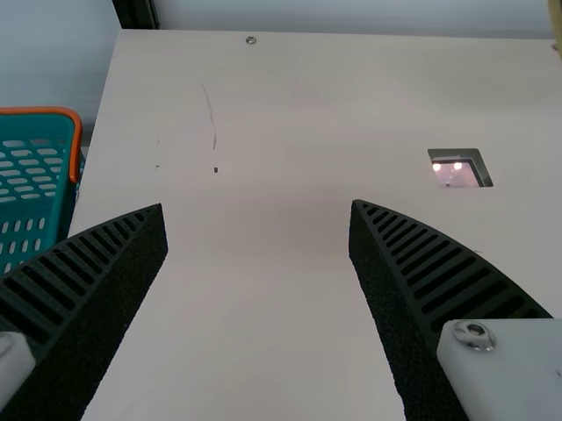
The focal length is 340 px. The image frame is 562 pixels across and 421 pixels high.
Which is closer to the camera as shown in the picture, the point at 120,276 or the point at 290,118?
the point at 120,276

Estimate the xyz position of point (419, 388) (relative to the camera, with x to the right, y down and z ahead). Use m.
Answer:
(0.031, 0.041, 0.076)

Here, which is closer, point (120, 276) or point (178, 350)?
point (120, 276)

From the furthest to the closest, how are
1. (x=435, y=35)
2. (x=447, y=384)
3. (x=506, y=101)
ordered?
(x=435, y=35), (x=506, y=101), (x=447, y=384)

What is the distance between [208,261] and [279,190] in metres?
0.095

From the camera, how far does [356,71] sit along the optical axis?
419 millimetres

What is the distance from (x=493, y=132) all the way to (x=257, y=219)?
294 millimetres

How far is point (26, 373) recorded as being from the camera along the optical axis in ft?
0.211

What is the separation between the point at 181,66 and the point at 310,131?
171 millimetres

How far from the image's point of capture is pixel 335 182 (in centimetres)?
34.2

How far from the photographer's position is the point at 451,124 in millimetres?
393

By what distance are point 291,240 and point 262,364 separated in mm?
105

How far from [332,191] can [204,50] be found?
238 mm

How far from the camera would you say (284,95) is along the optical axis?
39.0cm

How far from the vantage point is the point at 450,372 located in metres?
0.063

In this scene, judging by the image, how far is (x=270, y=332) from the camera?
10.74 inches

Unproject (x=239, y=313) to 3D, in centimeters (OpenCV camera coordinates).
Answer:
(-3.4, 8.8, 27.8)

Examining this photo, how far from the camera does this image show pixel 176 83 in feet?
1.261

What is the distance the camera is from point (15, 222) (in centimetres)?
39.3

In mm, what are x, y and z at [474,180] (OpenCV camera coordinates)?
(206, -26, 362)

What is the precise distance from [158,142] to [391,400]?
310 millimetres

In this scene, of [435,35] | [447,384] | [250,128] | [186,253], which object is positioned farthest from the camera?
[435,35]

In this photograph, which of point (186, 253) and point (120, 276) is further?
point (186, 253)
